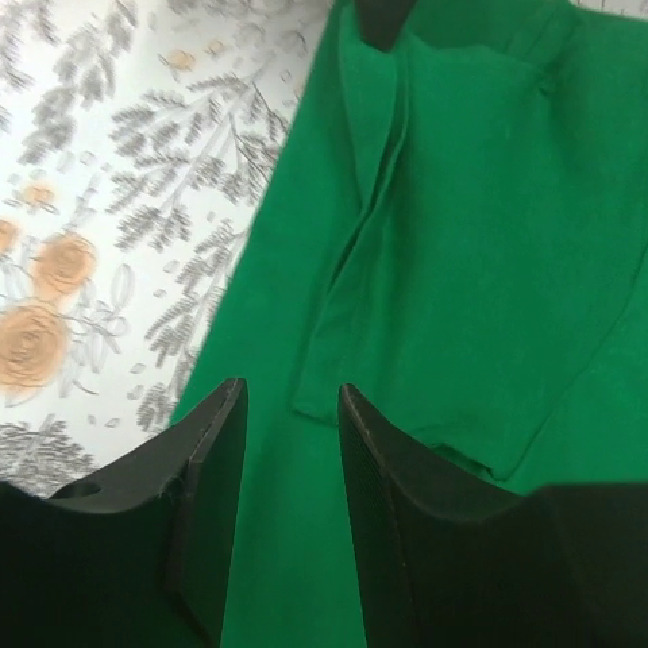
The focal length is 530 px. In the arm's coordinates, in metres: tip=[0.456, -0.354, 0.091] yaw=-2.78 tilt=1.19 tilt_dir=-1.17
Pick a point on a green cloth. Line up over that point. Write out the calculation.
Green cloth: pixel (494, 236)
Going straight down, the gripper lands at: (305, 422)
Gap right in the picture ~ 0.078 m
Gap up in the picture ~ 0.074 m
Picture right, in the arm's axes = (cos(yaw), sin(yaw)) = (cos(-2.78), sin(-2.78)) = (-0.935, -0.354)
Picture up, in the arm's axes = (-sin(yaw), cos(yaw)) = (0.354, -0.935)
Move = gap right * picture right + gap up * picture up = 0.078 * (-0.935, -0.354) + 0.074 * (0.354, -0.935) = (-0.047, -0.097) m
New position = tip + move = (0.456, -0.354) + (-0.047, -0.097) = (0.409, -0.451) m
Length of the move = sqrt((-0.047)**2 + (-0.097)**2) = 0.108 m
Lined up before moving (within 0.02 m)? 0.108 >= 0.02, so no
